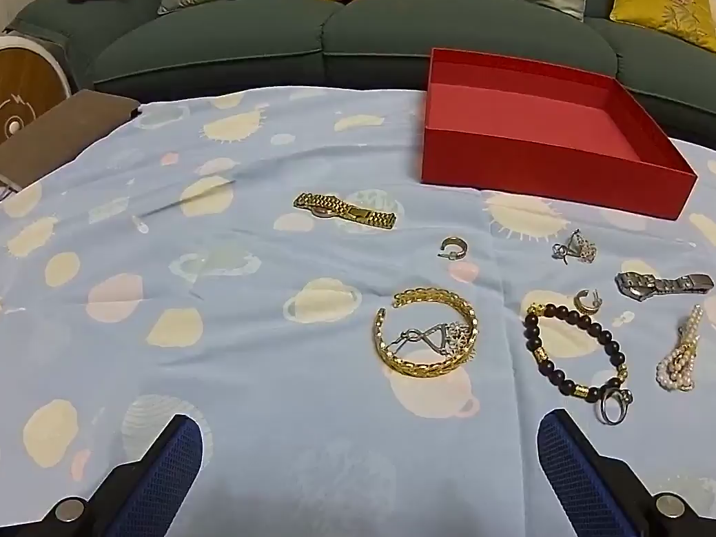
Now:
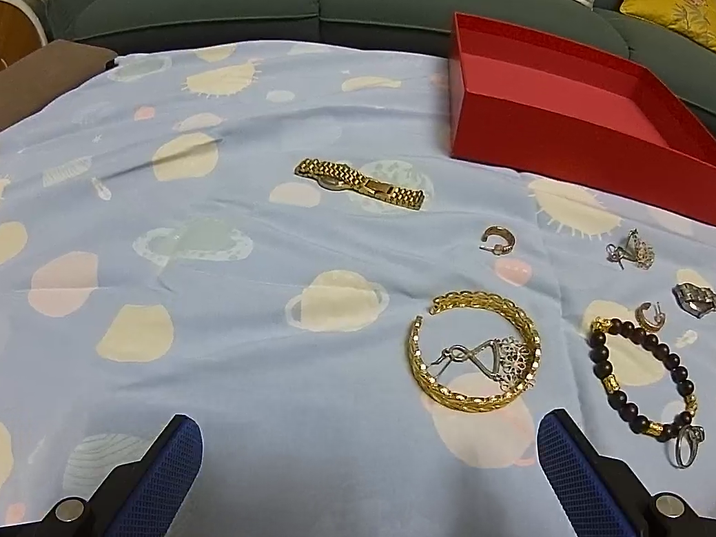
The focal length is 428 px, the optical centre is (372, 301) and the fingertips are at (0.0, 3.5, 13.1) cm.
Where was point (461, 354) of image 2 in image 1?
[415, 335]
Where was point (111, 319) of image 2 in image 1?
[155, 319]
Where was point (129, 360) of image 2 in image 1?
[171, 345]
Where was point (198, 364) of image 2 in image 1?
[221, 347]
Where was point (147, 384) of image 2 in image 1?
[184, 362]
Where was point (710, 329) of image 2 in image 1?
[652, 310]
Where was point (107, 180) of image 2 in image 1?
[144, 217]
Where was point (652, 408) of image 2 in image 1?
[582, 375]
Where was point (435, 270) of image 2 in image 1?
[399, 274]
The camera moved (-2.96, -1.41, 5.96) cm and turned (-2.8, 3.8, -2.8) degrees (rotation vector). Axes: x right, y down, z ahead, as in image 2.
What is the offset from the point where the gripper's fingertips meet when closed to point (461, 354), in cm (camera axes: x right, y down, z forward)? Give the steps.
Match in image 1: (415, 335)
Lens distortion: small
Without the rotation = (415, 335) rotated by (2.8, -3.8, 2.8) degrees = (385, 315)
Disparity in x = 385 − 461 = -76 px
Pixels from centre = 385 − 372 = 13 px
Depth = (focal length × move right − pixels from centre × move ahead) ÷ disparity = (428 × (-2.96) − 13 × 5.96) ÷ (-76) = (-1266.88 − 77.48) ÷ (-76) = -1344.36 ÷ (-76) = 17.7 cm
Right of the camera = (x − centre x) × depth ÷ focal length = (461 − 372) × 17.7 ÷ 428 = 3.7 cm
Down from the camera = (y − centre y) × depth ÷ focal length = (354 − 301) × 17.7 ÷ 428 = 2.2 cm
Offset = (right, down, depth) − fingertips = (3.7, 2.2, 17.7) − (0.0, 3.5, 13.1) = (3.7, -1.3, 4.6) cm
Would closing now pinch that exact spot? no
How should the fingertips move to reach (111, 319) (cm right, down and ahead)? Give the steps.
Match in image 1: (155, 319)
Lens distortion: too large to triangulate
Depth ≈ 17.1 cm
Right of the camera ≈ -12.0 cm
Down from the camera ≈ 0.8 cm
Offset = (right, down, depth) − fingertips = (-12.0, 0.8, 17.1) − (0.0, 3.5, 13.1) = (-12.0, -2.7, 4.0) cm
Would closing now pinch that exact spot? no
